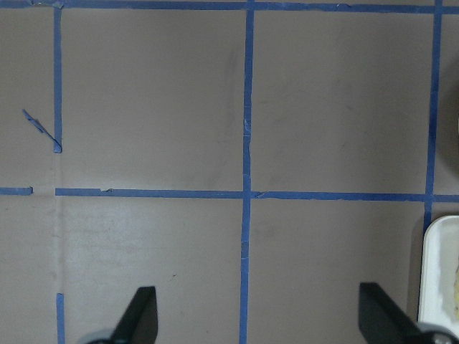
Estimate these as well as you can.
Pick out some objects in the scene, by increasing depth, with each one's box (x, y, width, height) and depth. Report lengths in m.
1. blue tape: [424, 0, 19, 231], 0.417 m
2. blue tape: [239, 10, 16, 334], 0.418 m
3. blue tape: [22, 109, 38, 43], 0.427 m
4. blue tape: [55, 188, 187, 11], 0.435 m
5. blue tape: [252, 191, 174, 11], 0.435 m
6. blue tape: [0, 187, 33, 9], 0.435 m
7. white tray: [418, 216, 41, 121], 0.438 m
8. blue tape: [56, 293, 9, 51], 0.446 m

